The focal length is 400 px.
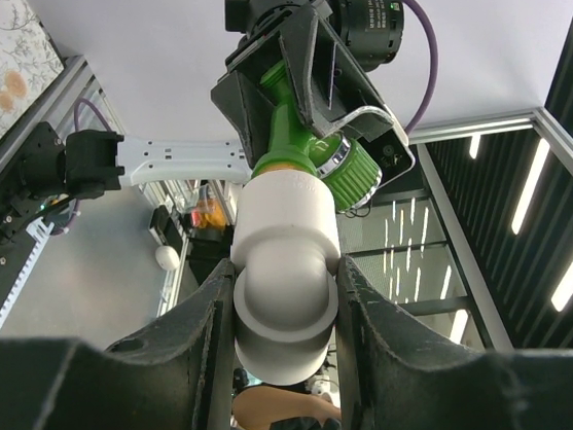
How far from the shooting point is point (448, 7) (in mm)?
713

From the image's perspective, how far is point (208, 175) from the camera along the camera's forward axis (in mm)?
592

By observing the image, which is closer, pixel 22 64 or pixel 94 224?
pixel 22 64

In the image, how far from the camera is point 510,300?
12.178ft

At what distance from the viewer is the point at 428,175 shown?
472.8 centimetres

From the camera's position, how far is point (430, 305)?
4247 millimetres

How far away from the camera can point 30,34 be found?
2.077ft

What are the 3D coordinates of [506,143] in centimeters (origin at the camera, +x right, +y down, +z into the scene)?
(192.0, -62.4, 344.2)

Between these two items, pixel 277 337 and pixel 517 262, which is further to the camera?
pixel 517 262

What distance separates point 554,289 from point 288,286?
143.32 inches

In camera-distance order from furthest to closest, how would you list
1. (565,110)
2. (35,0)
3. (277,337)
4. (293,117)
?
(565,110) → (35,0) → (293,117) → (277,337)

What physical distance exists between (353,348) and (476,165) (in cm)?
442.0

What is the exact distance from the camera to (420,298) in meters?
4.413

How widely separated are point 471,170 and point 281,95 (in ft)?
14.426

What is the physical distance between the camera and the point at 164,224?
3.268 feet

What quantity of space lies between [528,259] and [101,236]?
3.536m

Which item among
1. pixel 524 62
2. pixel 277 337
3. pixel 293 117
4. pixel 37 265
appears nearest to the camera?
pixel 277 337

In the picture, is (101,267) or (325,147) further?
(101,267)

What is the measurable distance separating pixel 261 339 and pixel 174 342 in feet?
0.170

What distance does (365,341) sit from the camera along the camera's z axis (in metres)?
0.069

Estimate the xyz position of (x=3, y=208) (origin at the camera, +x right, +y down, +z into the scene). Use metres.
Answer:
(-0.367, -0.009, 0.525)

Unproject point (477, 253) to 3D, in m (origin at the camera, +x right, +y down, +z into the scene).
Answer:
(2.040, 0.411, 4.250)

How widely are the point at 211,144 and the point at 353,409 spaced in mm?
548
